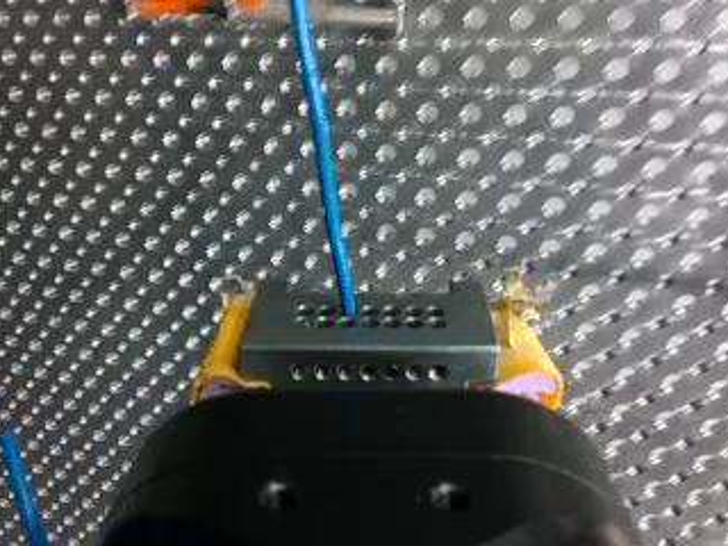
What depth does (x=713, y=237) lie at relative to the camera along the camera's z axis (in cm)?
29.5

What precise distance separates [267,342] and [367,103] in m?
0.233

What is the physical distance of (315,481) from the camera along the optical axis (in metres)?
0.073

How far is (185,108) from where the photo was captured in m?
0.359

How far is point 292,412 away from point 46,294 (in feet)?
1.316

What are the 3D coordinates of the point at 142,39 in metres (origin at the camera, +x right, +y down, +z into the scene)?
(-0.114, -0.120, 0.354)

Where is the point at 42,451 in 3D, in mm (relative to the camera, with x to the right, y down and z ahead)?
(-228, 127, 484)

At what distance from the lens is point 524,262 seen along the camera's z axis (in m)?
0.325

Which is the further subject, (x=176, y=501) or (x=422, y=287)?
(x=422, y=287)

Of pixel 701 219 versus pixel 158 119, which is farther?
pixel 158 119

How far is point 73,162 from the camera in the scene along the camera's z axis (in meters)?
0.393

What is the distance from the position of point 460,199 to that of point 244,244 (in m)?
0.123

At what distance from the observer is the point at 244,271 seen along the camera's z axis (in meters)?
0.380

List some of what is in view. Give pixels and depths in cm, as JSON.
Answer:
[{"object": "boxy connector", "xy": [371, 333], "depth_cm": 11.4}]

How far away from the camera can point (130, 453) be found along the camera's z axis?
455 millimetres

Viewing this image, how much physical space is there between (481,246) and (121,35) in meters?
0.215

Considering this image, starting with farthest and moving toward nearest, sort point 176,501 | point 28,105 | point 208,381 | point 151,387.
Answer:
point 151,387, point 28,105, point 208,381, point 176,501

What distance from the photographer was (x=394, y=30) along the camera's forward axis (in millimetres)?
311
